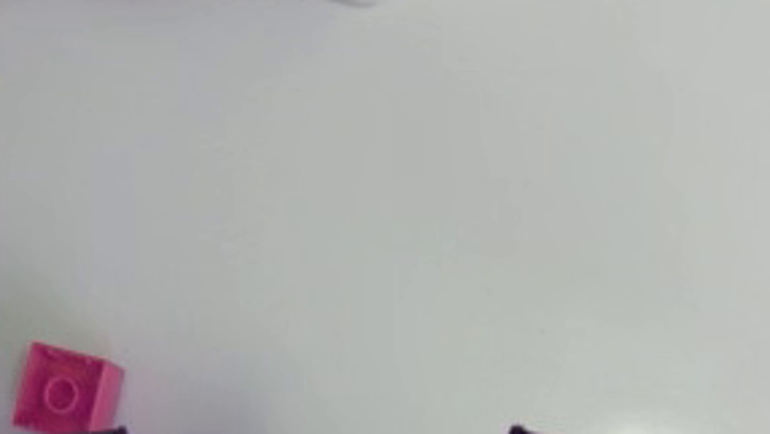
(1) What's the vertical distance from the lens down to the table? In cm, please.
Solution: 22.0 cm
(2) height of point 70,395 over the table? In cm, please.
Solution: 1.6 cm
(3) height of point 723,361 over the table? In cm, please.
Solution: 0.0 cm
